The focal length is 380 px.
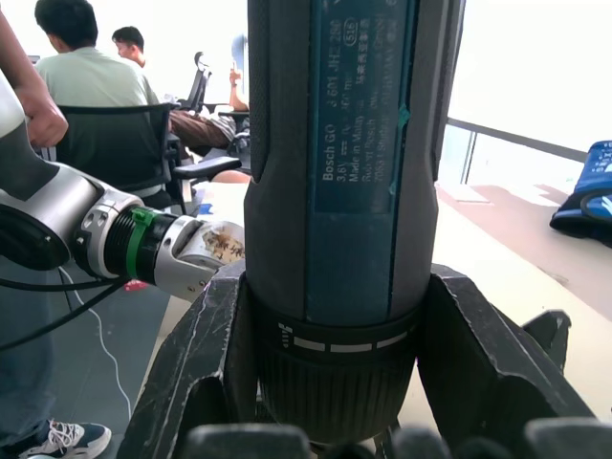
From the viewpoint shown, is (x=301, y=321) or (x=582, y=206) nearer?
(x=301, y=321)

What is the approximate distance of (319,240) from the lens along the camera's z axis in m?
0.065

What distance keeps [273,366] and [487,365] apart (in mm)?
41

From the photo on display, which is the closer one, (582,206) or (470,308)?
(470,308)

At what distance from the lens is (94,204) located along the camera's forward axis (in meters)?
0.277

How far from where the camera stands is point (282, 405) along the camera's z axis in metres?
0.083

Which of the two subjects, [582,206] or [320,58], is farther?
[582,206]

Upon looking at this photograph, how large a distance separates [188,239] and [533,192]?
648 millimetres

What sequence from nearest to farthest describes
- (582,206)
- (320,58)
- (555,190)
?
(320,58) → (582,206) → (555,190)

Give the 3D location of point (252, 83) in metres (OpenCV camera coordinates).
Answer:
(-0.009, -0.024, 0.064)

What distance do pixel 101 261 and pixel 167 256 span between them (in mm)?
52

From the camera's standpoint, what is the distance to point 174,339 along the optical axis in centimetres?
6.3

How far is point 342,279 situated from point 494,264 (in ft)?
1.345

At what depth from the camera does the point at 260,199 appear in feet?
0.220

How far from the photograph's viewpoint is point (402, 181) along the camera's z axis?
6.2cm

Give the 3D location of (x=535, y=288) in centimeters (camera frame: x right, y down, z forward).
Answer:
(22.9, 6.2, 37.6)

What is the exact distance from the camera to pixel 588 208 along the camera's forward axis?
0.504 metres

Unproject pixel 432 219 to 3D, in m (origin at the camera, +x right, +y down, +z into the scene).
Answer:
(0.023, -0.001, 0.068)

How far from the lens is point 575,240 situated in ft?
1.641

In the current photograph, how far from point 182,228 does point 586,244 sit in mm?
509

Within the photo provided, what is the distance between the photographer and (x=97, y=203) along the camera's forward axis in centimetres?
27.7

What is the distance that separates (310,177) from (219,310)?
28mm

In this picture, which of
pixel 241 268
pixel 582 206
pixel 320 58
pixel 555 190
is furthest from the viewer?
pixel 555 190
